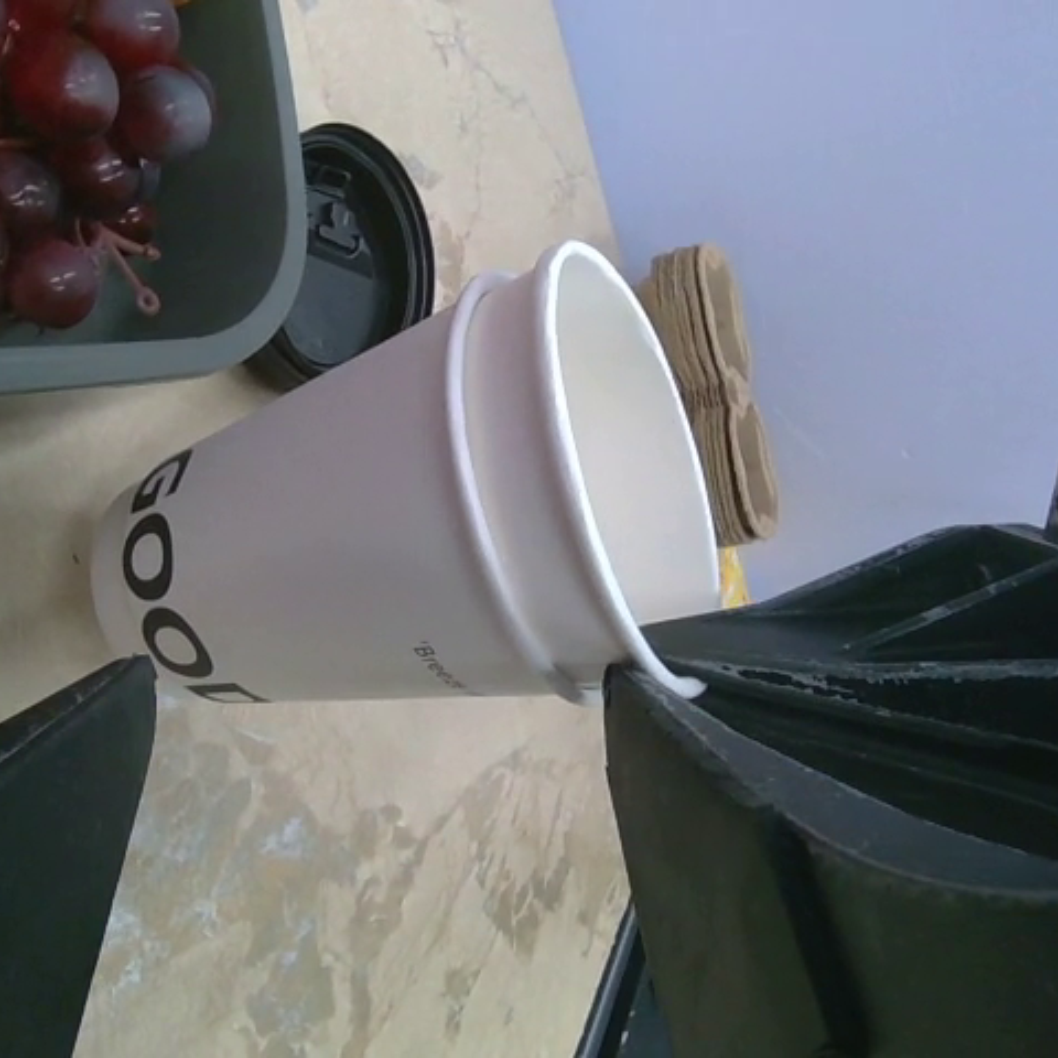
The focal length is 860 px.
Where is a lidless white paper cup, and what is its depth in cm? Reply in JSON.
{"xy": [463, 516], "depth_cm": 13.8}
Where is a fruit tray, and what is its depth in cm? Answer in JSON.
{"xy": [223, 276], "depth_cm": 23.7}
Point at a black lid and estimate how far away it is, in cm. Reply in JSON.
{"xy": [371, 274], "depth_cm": 33.7}
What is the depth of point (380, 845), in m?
0.34
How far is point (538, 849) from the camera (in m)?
0.45
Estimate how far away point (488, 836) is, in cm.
40.4
